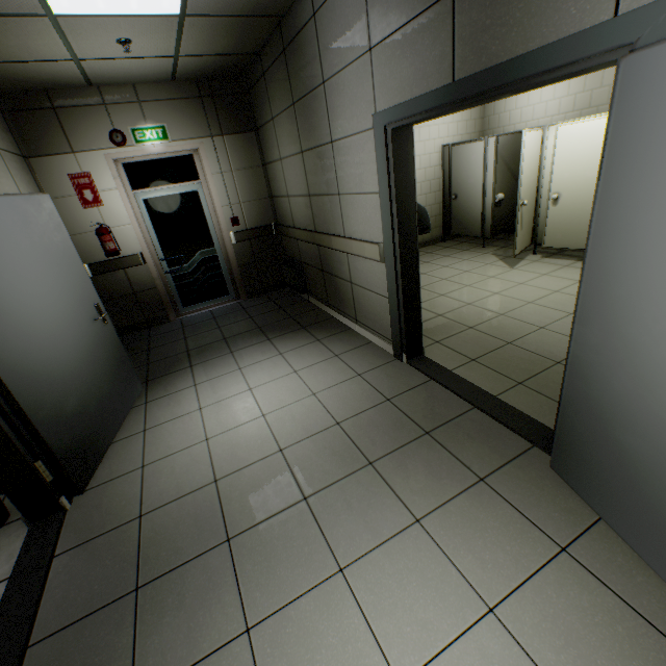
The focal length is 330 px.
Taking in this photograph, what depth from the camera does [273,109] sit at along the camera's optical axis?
4.36m

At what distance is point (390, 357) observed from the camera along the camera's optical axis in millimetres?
3529

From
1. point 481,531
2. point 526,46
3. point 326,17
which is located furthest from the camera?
point 326,17

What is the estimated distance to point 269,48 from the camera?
389 cm

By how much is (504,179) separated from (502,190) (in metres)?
0.20

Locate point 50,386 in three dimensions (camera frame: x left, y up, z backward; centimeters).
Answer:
(201, -38, -237)

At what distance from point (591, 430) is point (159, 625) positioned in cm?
235

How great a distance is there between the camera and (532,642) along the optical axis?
1.37 m

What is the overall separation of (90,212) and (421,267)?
17.4 ft

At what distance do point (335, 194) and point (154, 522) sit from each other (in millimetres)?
3304

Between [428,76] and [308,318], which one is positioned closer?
[428,76]

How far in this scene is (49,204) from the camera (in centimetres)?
282

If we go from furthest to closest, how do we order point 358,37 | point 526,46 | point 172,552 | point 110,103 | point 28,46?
point 110,103
point 28,46
point 358,37
point 172,552
point 526,46

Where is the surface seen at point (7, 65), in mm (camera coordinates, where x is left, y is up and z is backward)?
(3246, 2675, -3324)

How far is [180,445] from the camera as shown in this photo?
2.79 metres

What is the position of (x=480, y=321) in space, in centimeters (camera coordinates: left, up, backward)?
(-175, 14, -395)

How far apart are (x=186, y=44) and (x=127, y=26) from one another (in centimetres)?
70

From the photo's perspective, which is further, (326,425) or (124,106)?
(124,106)

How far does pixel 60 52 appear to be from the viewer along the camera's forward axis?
326cm

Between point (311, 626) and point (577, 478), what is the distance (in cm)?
158

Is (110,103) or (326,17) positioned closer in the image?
(326,17)

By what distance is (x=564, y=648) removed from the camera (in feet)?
4.40

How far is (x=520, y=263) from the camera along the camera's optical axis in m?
5.52
